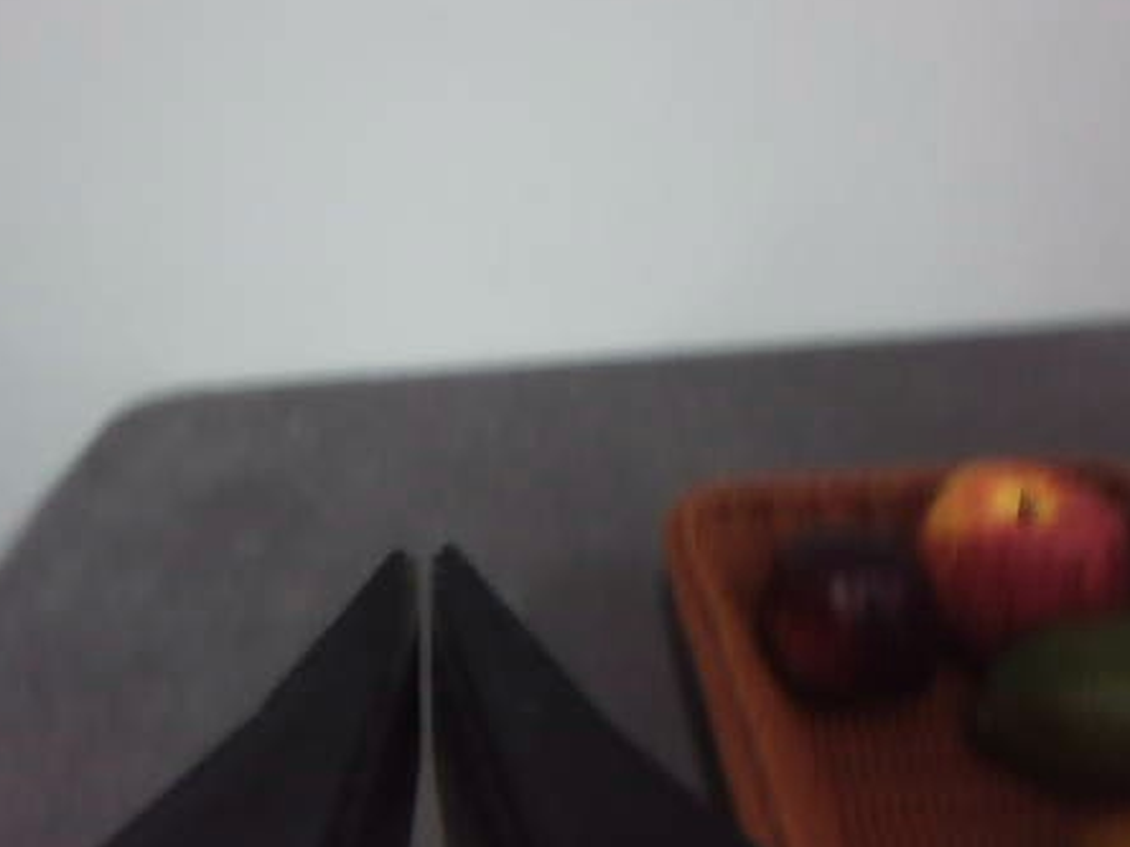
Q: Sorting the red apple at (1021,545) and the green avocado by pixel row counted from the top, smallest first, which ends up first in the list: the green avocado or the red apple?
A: the red apple
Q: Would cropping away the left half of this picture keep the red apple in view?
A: yes
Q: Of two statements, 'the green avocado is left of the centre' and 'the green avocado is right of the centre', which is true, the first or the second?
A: the second
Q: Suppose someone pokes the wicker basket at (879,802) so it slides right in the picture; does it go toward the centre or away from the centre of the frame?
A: away from the centre
